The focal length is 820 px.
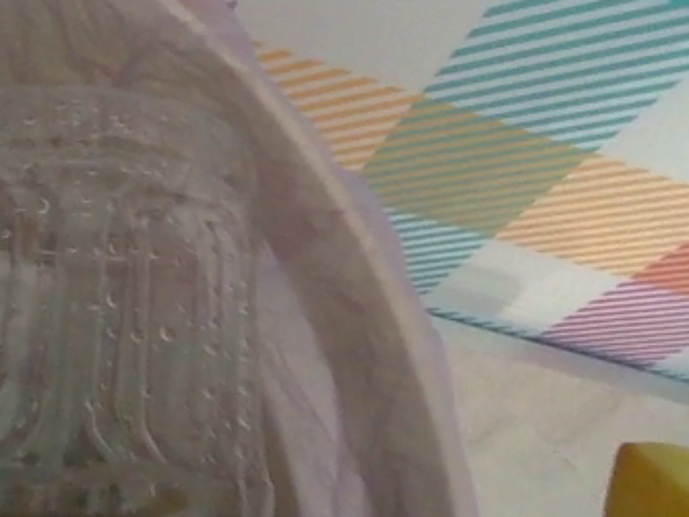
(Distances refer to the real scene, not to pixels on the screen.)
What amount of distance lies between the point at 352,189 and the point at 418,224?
29.2 cm

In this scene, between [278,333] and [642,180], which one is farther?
[642,180]

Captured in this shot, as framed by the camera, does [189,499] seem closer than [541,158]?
Yes

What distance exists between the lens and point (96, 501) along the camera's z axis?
115mm

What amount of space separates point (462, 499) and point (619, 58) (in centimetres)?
23.8

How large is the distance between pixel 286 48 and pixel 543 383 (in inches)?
11.38

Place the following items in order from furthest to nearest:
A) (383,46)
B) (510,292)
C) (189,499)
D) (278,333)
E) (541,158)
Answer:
(510,292), (541,158), (383,46), (278,333), (189,499)

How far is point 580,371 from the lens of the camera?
540 millimetres

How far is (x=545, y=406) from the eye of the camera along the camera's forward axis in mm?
509

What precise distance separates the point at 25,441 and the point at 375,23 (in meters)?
0.23

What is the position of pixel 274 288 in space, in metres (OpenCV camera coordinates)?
(-0.014, 0.006, 0.163)

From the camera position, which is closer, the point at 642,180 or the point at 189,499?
the point at 189,499

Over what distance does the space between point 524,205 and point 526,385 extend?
14.2cm

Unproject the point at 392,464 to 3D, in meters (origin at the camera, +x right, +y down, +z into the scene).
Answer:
(0.008, 0.034, 0.142)

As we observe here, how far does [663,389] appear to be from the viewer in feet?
1.85

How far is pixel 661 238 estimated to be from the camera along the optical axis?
0.43m

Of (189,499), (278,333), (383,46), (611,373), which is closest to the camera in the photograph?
(189,499)

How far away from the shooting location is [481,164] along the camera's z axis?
15.19 inches

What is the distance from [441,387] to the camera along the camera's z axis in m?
0.14

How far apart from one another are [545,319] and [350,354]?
1.290ft

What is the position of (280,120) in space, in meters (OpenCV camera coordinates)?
(-0.012, -0.026, 0.150)

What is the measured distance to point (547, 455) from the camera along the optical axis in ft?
1.63

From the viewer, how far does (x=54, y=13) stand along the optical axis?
0.538 ft
